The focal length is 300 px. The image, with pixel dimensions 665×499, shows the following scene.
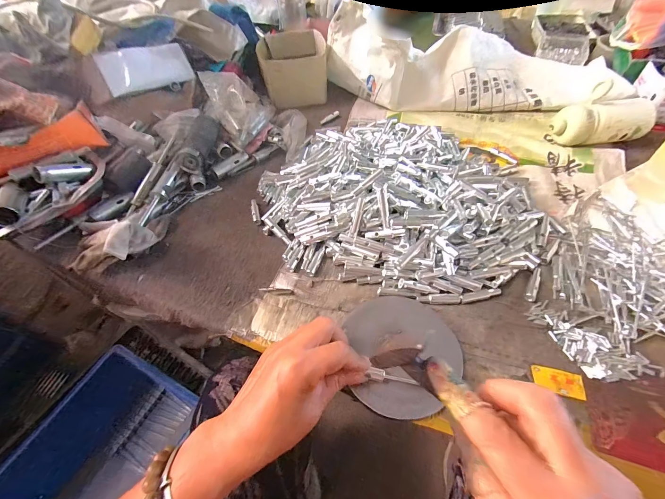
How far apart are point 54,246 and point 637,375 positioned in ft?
2.493

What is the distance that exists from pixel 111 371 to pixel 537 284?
2.362ft

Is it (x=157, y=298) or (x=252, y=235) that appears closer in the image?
(x=157, y=298)

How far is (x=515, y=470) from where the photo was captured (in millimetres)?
153

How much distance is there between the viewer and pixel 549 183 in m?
0.485

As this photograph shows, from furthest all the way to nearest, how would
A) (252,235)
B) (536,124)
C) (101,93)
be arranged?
(536,124)
(101,93)
(252,235)

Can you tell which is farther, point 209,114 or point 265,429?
point 209,114

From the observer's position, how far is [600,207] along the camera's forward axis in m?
0.442

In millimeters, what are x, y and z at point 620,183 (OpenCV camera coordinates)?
(464, -106, 477)

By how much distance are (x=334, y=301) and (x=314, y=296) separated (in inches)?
1.04

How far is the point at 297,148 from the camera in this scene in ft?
1.916

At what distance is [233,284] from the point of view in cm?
38.7

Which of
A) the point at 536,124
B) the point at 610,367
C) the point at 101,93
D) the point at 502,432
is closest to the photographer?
the point at 502,432

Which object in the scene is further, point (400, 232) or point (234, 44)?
point (234, 44)

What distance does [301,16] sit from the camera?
2.411ft

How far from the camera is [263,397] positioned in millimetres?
242

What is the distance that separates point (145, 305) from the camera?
15.07 inches

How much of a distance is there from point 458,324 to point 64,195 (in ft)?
1.882

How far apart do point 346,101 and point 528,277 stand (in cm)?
54.1

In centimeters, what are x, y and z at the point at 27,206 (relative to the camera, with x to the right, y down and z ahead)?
(-43.5, -6.2, 42.2)

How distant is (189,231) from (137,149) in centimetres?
20.2

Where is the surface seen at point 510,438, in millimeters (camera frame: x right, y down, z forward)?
(97, 102, 161)

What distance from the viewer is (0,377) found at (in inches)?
27.98
